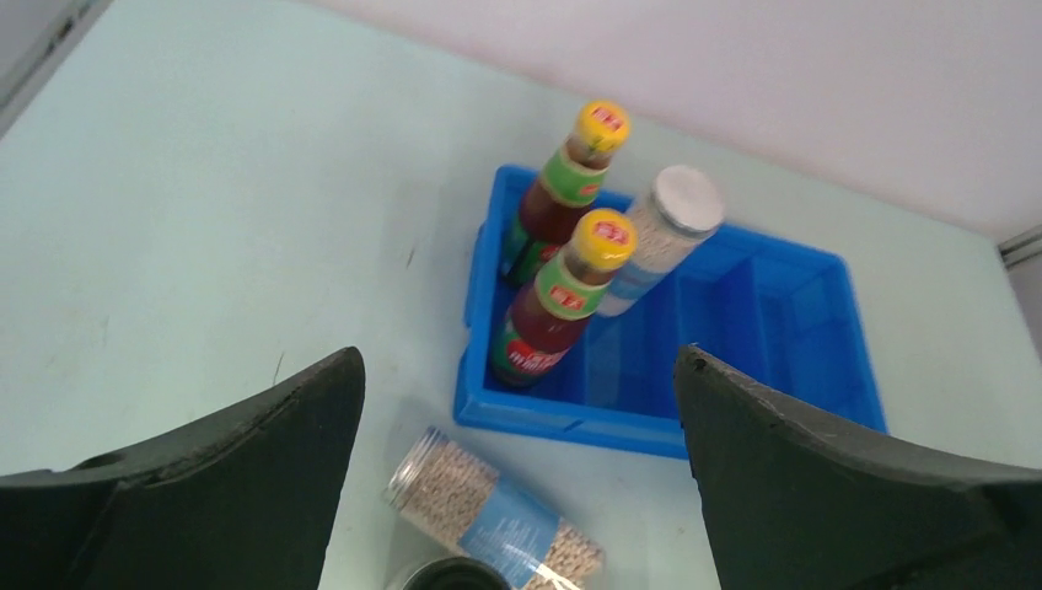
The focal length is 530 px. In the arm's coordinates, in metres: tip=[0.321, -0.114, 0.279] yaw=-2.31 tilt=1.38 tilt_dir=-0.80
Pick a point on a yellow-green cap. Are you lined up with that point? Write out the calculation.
Yellow-green cap: pixel (606, 232)
Going straight down, the gripper lands at: (414, 480)
Error right in the picture ≈ 0.071 m
Error up in the picture ≈ 0.107 m
Picture right, in the arm's axes = (cos(yaw), sin(yaw)) = (cos(-2.31), sin(-2.31)) = (-0.674, -0.739)
Picture up, in the arm's axes = (-sin(yaw), cos(yaw)) = (0.739, -0.674)
Move = error right * picture right + error up * picture up = 0.071 * (-0.674, -0.739) + 0.107 * (0.739, -0.674) = (0.031, -0.125) m
Target = tip + move = (0.321, -0.114) + (0.031, -0.125) = (0.352, -0.239) m
Length of the move = sqrt(0.031^2 + (-0.125)^2) = 0.129 m
Lined up (within 0.02 m)? 0.129 >= 0.02, so no
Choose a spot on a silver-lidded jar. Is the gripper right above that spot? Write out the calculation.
Silver-lidded jar: pixel (675, 215)
Going straight down, the gripper lands at: (414, 480)
Error right in the picture ≈ 0.147 m
Error up in the picture ≈ 0.165 m
Picture right, in the arm's axes = (cos(yaw), sin(yaw)) = (cos(-2.31), sin(-2.31)) = (-0.674, -0.739)
Picture up, in the arm's axes = (-sin(yaw), cos(yaw)) = (0.739, -0.674)
Move = error right * picture right + error up * picture up = 0.147 * (-0.674, -0.739) + 0.165 * (0.739, -0.674) = (0.023, -0.220) m
Target = tip + move = (0.321, -0.114) + (0.023, -0.220) = (0.344, -0.334) m
Length of the move = sqrt(0.023^2 + (-0.220)^2) = 0.221 m
Lined up (within 0.02 m)? 0.221 >= 0.02, so no
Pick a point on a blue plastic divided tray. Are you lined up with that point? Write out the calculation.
Blue plastic divided tray: pixel (753, 300)
Going straight down, the gripper lands at: (414, 480)
Error right in the picture ≈ 0.288 m
Error up in the picture ≈ 0.168 m
Picture right, in the arm's axes = (cos(yaw), sin(yaw)) = (cos(-2.31), sin(-2.31)) = (-0.674, -0.739)
Picture up, in the arm's axes = (-sin(yaw), cos(yaw)) = (0.739, -0.674)
Move = error right * picture right + error up * picture up = 0.288 * (-0.674, -0.739) + 0.168 * (0.739, -0.674) = (-0.070, -0.326) m
Target = tip + move = (0.321, -0.114) + (-0.070, -0.326) = (0.251, -0.440) m
Length of the move = sqrt((-0.070)^2 + (-0.326)^2) = 0.333 m
Lined up (within 0.02 m)? 0.333 >= 0.02, so no
